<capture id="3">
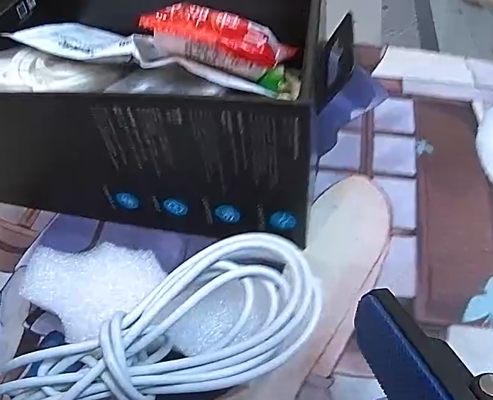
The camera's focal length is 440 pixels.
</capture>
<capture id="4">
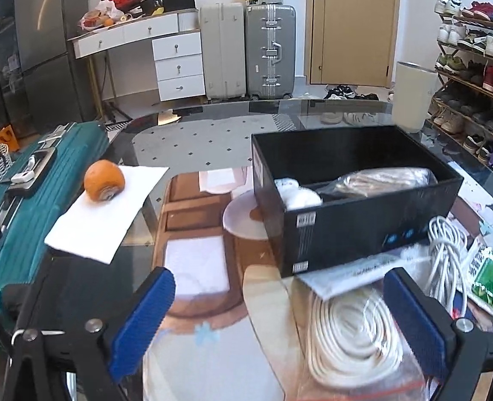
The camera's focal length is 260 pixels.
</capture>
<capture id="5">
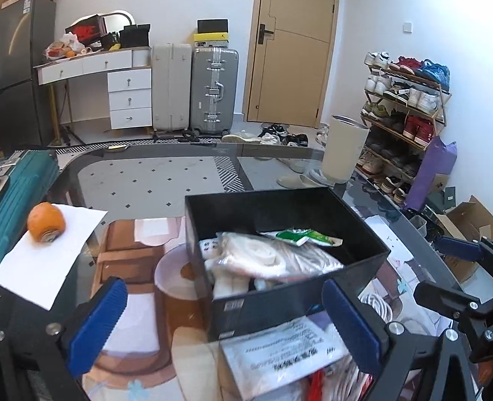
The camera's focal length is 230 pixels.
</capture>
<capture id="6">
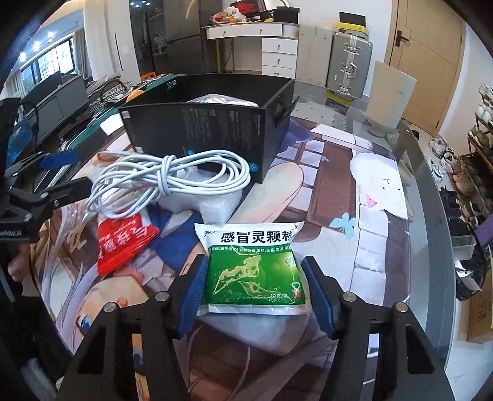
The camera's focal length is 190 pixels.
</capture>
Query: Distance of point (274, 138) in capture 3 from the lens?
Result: I'd say 13 cm.
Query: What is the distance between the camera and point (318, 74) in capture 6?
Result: I'd say 131 cm.
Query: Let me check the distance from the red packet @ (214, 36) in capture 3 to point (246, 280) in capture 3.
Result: 11 cm
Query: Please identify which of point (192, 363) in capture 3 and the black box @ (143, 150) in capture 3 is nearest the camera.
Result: Pretty sure it's point (192, 363) in capture 3.
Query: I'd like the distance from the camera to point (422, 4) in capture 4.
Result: Close to 141 cm.
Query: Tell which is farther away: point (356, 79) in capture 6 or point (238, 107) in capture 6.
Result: Point (356, 79) in capture 6 is deeper.
